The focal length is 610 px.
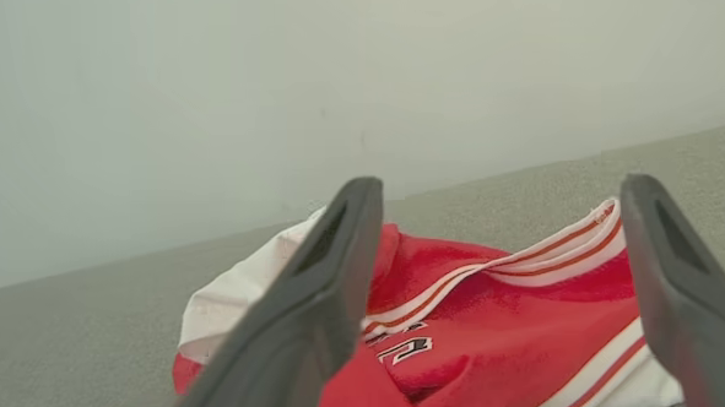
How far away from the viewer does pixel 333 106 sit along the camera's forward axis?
662 mm

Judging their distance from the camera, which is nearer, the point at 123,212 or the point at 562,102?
the point at 562,102

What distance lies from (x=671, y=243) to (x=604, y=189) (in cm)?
34.5

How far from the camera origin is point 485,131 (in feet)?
2.102

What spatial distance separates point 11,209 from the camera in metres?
0.815

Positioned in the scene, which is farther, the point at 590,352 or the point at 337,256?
the point at 590,352

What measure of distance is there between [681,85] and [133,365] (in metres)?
0.529

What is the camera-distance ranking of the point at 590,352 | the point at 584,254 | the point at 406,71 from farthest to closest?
the point at 406,71 → the point at 584,254 → the point at 590,352

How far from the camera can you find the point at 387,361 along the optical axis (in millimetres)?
285

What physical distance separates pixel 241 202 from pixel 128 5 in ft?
0.786

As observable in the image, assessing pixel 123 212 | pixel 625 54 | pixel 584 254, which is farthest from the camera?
pixel 123 212

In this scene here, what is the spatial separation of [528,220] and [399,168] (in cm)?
29.0

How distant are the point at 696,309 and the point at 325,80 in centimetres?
59.7

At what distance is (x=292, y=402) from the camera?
8.0 centimetres

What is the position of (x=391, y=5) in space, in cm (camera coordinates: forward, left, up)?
(59.0, -2.7, 19.5)

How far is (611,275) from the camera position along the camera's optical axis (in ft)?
0.994

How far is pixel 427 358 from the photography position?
27.0 centimetres

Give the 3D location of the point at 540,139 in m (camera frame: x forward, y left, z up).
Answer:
(0.632, -0.190, 0.068)

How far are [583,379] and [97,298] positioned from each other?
0.412 meters

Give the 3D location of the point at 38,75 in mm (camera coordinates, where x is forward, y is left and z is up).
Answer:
(711, 331, 137)

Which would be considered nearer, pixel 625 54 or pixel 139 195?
pixel 625 54

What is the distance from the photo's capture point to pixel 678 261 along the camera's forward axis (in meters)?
0.081

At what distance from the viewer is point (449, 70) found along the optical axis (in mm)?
612
